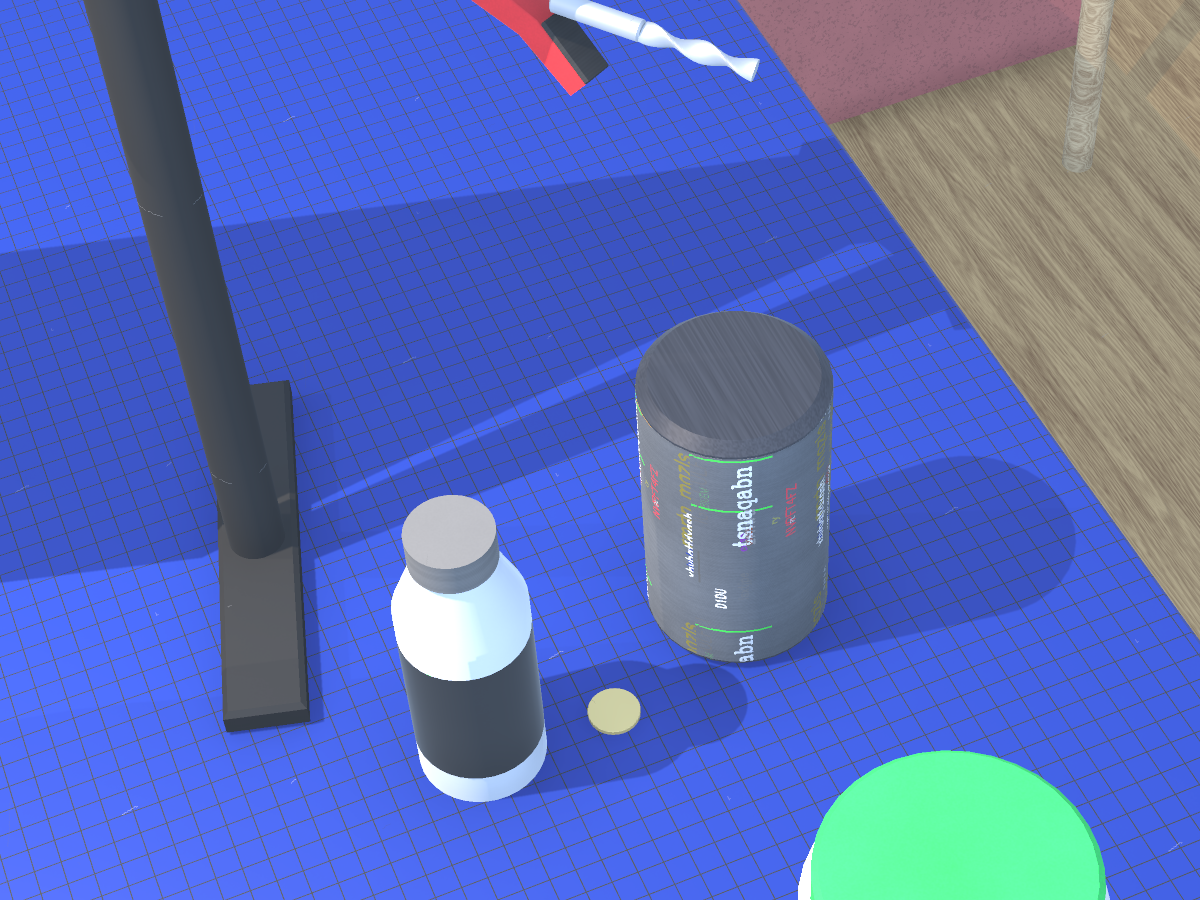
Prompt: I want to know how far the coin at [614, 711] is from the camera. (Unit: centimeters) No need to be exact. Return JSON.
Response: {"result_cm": 87}

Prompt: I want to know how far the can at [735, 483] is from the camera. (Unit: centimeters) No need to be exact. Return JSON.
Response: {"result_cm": 80}

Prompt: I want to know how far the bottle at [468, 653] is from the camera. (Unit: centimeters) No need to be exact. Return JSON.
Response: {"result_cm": 79}

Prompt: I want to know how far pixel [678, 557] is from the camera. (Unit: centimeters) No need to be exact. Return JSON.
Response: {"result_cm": 84}

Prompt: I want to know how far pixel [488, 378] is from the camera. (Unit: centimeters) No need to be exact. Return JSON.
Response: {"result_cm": 98}

